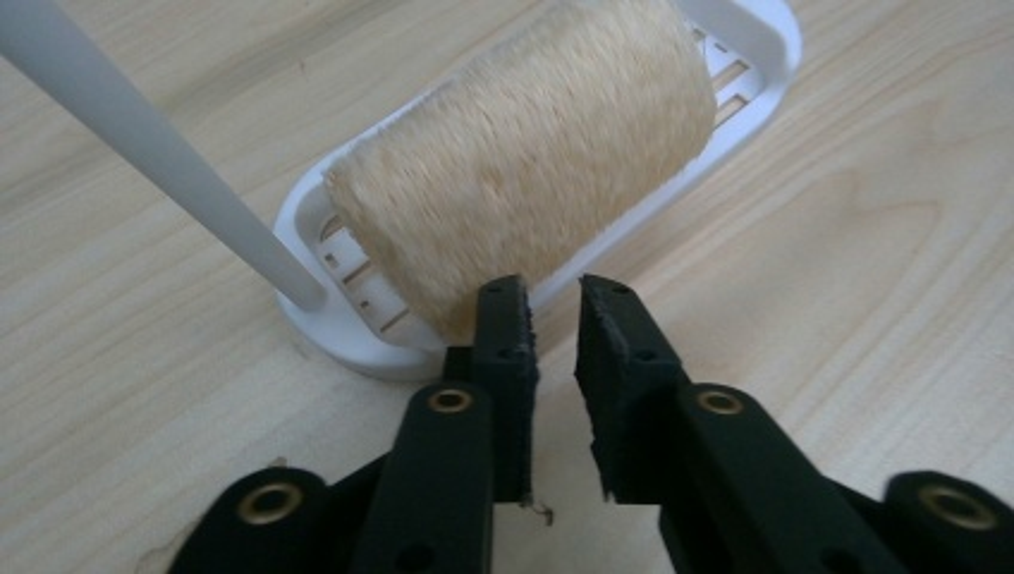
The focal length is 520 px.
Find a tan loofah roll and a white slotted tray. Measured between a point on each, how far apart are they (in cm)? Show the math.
Tan loofah roll: pixel (477, 192), depth ≈ 10.6 cm
White slotted tray: pixel (364, 328), depth ≈ 12.1 cm
Difference across the image ≈ 4.0 cm
Depth difference = 12.1 − 10.6 = 1.5 cm
Total distance = √(difference across the image² + depth difference²) = √(4.0² + 1.5²) = 4.3 cm
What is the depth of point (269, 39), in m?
0.176
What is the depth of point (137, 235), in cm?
14.9
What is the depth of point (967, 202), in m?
0.147
